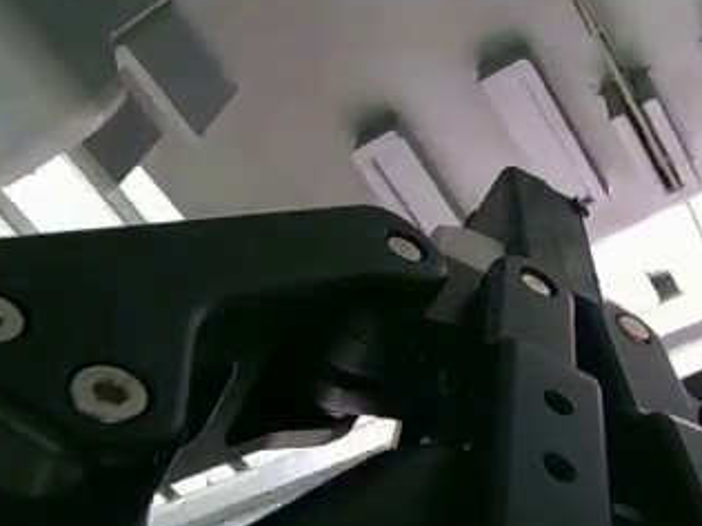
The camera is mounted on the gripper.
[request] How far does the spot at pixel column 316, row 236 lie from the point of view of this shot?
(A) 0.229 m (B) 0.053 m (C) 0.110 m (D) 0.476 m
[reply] C
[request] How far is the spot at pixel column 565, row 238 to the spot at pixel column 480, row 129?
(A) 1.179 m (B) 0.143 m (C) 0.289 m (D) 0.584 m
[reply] B
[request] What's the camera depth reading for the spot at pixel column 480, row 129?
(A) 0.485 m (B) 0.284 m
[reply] B
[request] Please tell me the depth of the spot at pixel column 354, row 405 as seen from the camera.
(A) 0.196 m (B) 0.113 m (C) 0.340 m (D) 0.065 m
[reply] B
